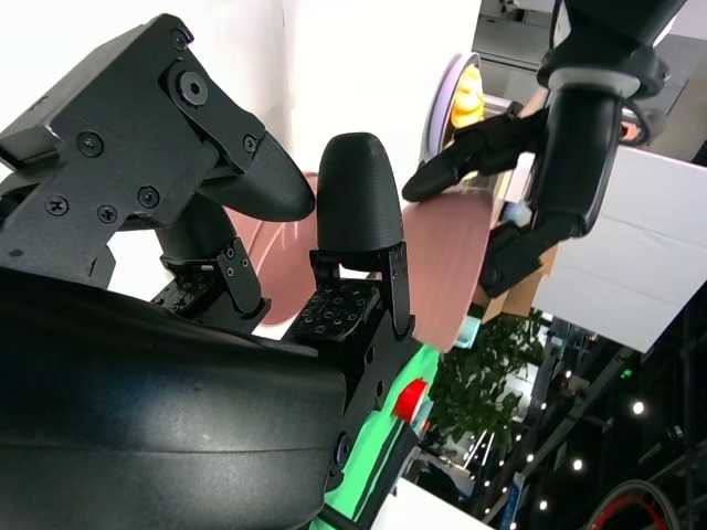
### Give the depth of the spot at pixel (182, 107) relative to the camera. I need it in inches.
3.0 in, roughly.

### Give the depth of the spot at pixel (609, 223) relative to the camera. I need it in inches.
68.4 in, roughly.

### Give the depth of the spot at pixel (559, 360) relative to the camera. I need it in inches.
169.9 in, roughly.

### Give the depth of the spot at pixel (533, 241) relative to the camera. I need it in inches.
11.0 in, roughly.

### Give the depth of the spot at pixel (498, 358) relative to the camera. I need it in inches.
122.2 in, roughly.

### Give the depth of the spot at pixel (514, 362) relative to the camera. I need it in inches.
123.0 in, roughly.

